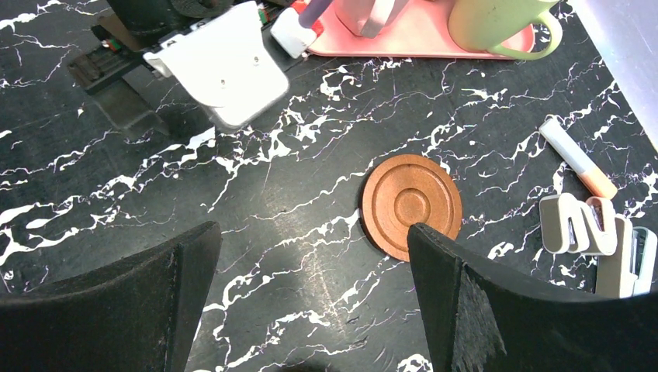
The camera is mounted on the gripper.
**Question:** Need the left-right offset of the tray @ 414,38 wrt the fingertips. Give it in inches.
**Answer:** 4.3 inches right

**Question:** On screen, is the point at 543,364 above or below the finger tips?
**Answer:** below

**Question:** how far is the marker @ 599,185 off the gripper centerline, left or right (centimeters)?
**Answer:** 32.6 centimeters right

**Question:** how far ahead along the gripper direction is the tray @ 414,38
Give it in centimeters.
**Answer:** 29.1 centimeters

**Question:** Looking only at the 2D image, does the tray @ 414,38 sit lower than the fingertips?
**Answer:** no

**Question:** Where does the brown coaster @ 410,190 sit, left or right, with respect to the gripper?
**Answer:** right

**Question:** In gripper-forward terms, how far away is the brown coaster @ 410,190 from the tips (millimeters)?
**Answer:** 138 millimeters

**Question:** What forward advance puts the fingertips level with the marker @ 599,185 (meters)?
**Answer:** 0.168 meters

